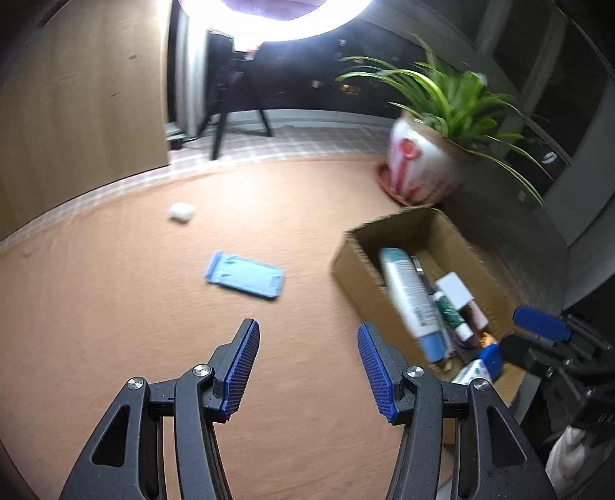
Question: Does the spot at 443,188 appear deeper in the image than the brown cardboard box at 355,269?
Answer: Yes

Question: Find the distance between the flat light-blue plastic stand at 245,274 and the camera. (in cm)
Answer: From the viewpoint of this photo, the flat light-blue plastic stand at 245,274 is 24.6 centimeters away.

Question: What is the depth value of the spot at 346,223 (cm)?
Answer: The distance between the lens and the spot at 346,223 is 32.6 centimeters.

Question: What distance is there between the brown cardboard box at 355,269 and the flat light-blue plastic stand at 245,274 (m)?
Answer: The segment joining the brown cardboard box at 355,269 and the flat light-blue plastic stand at 245,274 has a length of 0.114 meters.

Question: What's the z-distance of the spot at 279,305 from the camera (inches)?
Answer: From where the picture was taken, the spot at 279,305 is about 9.4 inches away.

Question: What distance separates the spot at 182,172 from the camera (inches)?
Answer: The spot at 182,172 lies at roughly 12.9 inches from the camera.

